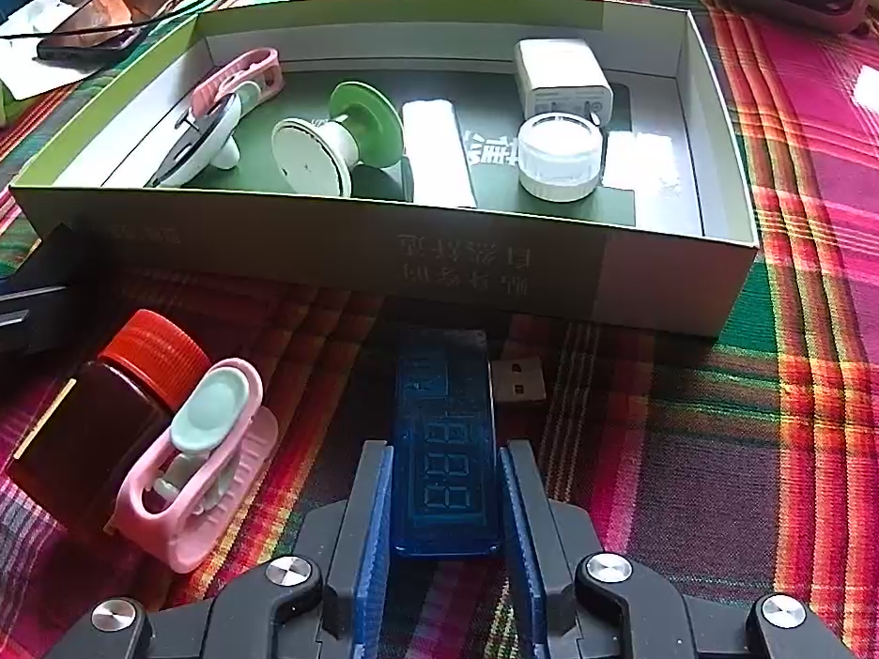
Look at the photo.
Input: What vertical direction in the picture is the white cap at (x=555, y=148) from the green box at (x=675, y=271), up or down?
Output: up
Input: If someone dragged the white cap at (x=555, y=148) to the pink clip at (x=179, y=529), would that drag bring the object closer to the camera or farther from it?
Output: closer
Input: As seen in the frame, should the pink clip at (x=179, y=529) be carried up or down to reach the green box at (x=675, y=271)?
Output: up
